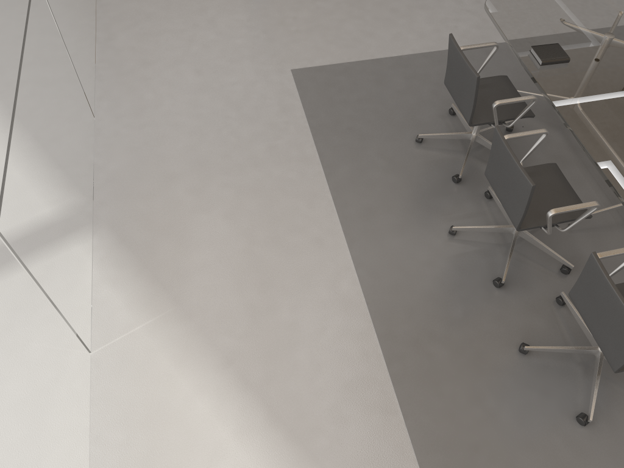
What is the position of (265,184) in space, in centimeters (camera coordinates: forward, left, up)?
(359, 31, 33)

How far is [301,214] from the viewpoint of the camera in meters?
3.44

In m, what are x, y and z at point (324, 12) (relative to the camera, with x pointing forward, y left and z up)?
(4.80, -0.11, 1.97)

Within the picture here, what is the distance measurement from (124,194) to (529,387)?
2674mm

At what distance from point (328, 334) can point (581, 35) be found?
2.46 metres

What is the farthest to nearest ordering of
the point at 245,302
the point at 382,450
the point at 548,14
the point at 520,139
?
the point at 520,139, the point at 548,14, the point at 245,302, the point at 382,450

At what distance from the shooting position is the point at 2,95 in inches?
88.4

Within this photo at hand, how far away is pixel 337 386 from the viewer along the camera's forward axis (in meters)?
2.78

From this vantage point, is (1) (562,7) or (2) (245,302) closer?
(2) (245,302)

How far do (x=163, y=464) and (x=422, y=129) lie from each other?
2.75 metres

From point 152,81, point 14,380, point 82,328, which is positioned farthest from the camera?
point 152,81

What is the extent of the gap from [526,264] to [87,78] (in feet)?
10.7

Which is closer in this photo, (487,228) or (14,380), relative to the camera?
(14,380)

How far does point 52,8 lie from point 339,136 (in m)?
1.99

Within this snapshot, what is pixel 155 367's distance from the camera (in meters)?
2.83

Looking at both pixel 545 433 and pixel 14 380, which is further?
pixel 545 433

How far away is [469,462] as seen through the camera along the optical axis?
2570mm

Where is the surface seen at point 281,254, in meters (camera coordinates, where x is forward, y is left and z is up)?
(3.26, 0.18, -0.12)

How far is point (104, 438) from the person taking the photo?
2.61 meters

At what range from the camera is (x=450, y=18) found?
4776mm

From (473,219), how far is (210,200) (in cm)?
169

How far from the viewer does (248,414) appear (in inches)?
106

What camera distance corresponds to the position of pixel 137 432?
2630mm
